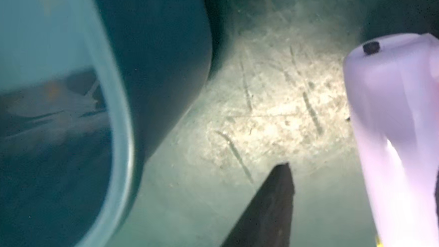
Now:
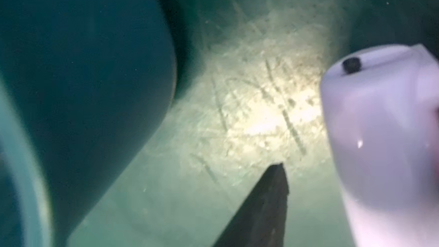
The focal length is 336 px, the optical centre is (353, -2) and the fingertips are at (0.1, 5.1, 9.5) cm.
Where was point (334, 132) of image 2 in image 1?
[355, 104]
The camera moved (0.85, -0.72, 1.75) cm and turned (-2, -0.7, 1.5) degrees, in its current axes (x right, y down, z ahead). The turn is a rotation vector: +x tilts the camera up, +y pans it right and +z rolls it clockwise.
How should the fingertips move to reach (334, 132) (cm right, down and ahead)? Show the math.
In image 1: (355, 104)
Lens distortion: small
With the camera's turn undone = (355, 104) rotated by (2, 0.7, -1.5) degrees = (362, 91)
Parallax in y = 91 - 132 = -41 px
Pixels from centre = 91 - (-2) = 93 px
Depth = (focal length * move down - pixels from centre * move ahead) / parallax = (336 * (-0.72) - 93 * 1.75) / (-41) = (-241.92 - 162.75) / (-41) = -404.67 / (-41) = 9.9 cm
Right of the camera: about -0.6 cm
Down from the camera: about 3.7 cm
Offset = (right, down, depth) - fingertips = (-0.6, 3.7, 9.9) - (0.1, 5.1, 9.5) = (-0.7, -1.4, 0.4) cm
Between the fingers? maybe
